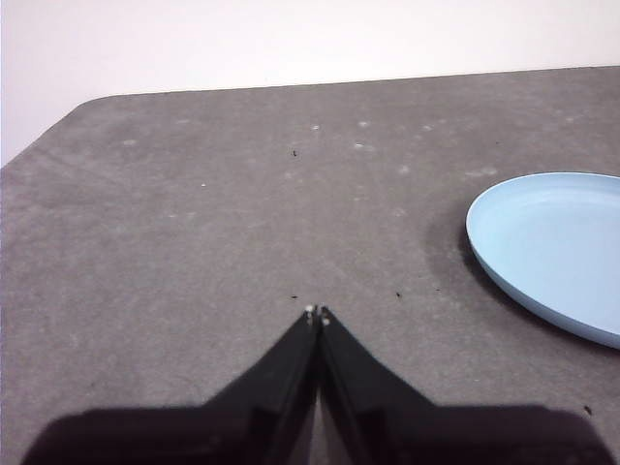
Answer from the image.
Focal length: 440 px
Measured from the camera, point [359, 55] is 28.5 inches away.
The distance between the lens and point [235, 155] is 20.0 inches.
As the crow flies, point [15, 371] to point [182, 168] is 10.8 inches.
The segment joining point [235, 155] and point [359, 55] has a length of 13.2 inches.
